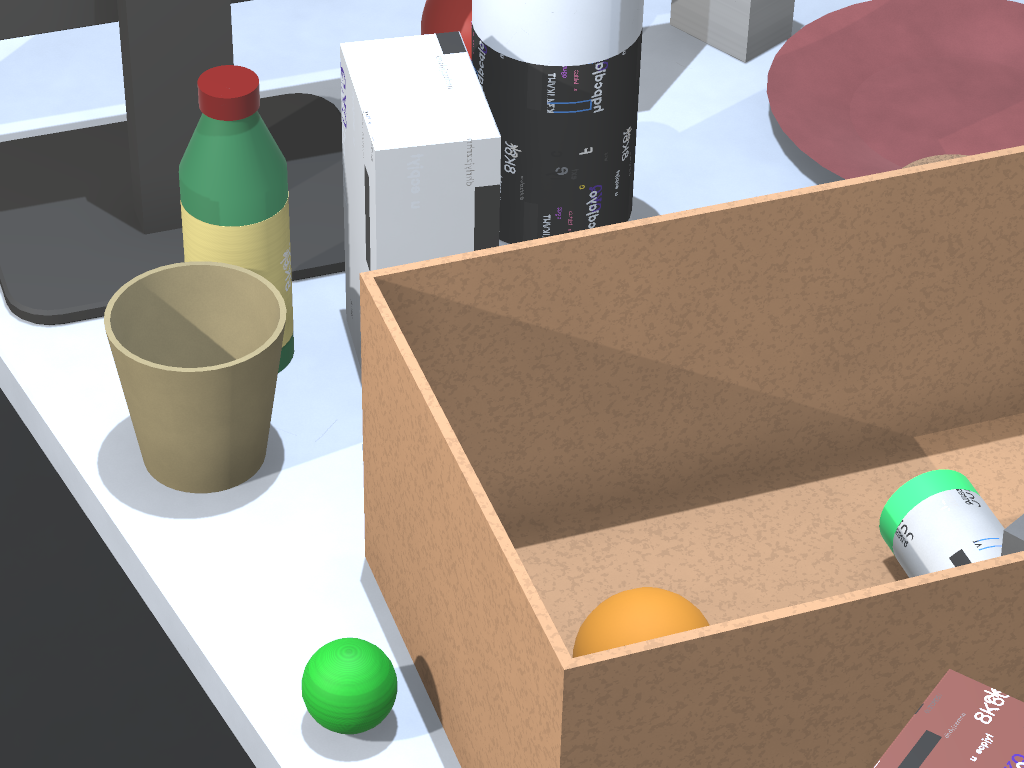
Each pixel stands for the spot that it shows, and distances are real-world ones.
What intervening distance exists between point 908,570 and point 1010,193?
18.8cm

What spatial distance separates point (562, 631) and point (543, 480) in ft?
0.270

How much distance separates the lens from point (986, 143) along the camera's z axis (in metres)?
1.586

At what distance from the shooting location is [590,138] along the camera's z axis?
1393 millimetres

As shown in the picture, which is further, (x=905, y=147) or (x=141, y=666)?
(x=141, y=666)

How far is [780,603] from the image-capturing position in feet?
4.202

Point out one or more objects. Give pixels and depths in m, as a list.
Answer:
- bottle [237, 187]: 1.332 m

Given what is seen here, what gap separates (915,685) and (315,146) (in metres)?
0.605

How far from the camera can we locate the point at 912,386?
4.446 feet

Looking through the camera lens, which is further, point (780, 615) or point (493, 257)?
point (493, 257)

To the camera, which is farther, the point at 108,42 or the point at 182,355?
the point at 108,42

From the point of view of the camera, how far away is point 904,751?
38.99 inches

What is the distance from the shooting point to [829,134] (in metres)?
1.578

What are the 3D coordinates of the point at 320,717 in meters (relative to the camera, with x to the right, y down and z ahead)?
(-0.084, 0.147, 1.195)

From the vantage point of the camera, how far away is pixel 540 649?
1034 mm

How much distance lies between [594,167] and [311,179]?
0.202 meters

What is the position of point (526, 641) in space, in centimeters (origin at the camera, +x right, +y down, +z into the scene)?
(0.6, 10.0, 105.2)

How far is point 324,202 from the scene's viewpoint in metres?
1.516
